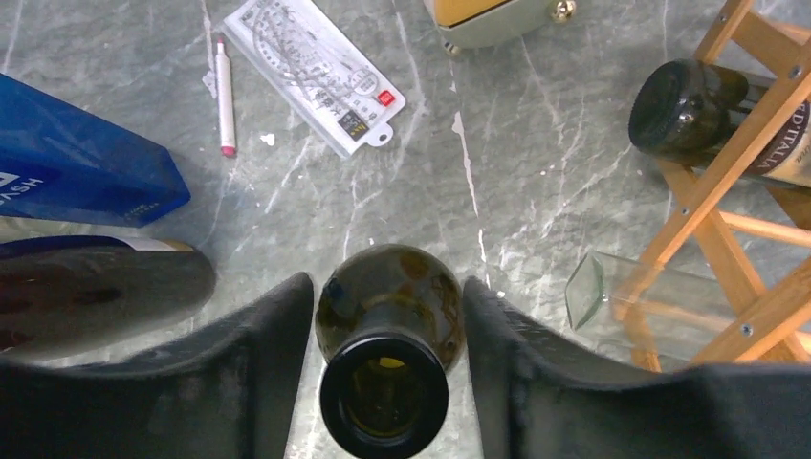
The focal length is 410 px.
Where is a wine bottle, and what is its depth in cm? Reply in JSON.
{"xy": [94, 289], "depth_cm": 23.5}
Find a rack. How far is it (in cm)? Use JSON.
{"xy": [758, 338], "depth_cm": 22.1}
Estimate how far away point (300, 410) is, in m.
0.374
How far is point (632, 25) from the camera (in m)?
0.397
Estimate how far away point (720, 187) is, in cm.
27.7
